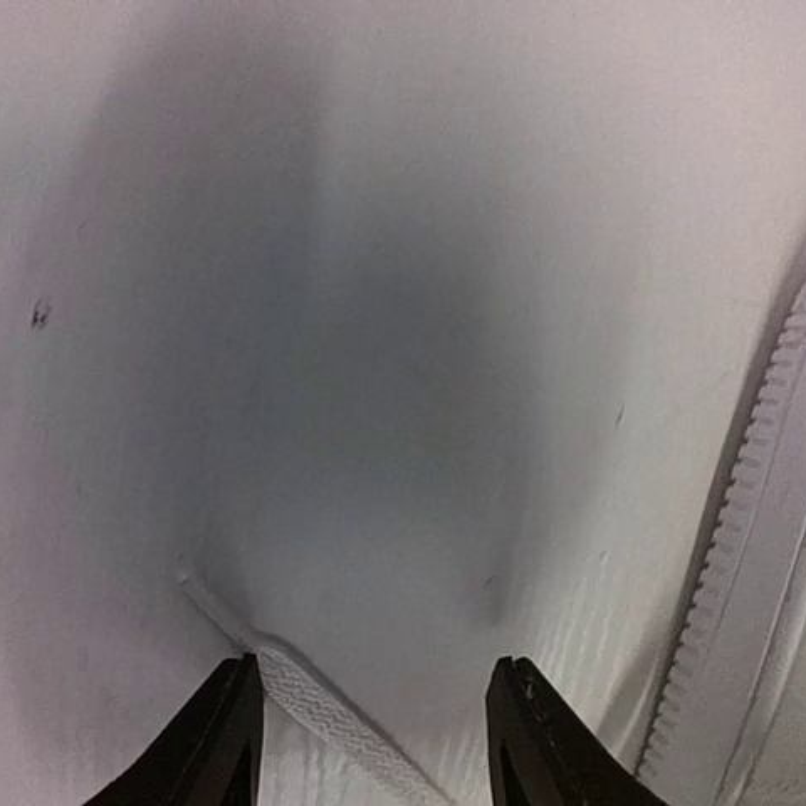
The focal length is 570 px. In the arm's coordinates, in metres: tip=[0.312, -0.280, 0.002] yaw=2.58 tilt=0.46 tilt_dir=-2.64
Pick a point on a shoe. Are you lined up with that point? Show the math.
Shoe: pixel (798, 696)
Where the gripper would land: (378, 666)
Error right in the picture: about 0.073 m
Error up in the picture: about -0.006 m
Picture right, in the arm's axes = (cos(yaw), sin(yaw)) = (cos(2.58), sin(2.58)) = (-0.846, 0.533)
Picture up, in the arm's axes = (-sin(yaw), cos(yaw)) = (-0.533, -0.846)
Move = error right * picture right + error up * picture up = 0.073 * (-0.846, 0.533) + (-0.006) * (-0.533, -0.846) = (-0.059, 0.044) m
Target = tip + move = (0.312, -0.280) + (-0.059, 0.044) = (0.253, -0.236) m
Distance to move = sqrt((-0.059)^2 + 0.044^2) = 0.074 m
Lined up (within 0.02 m)? 0.074 >= 0.02, so no
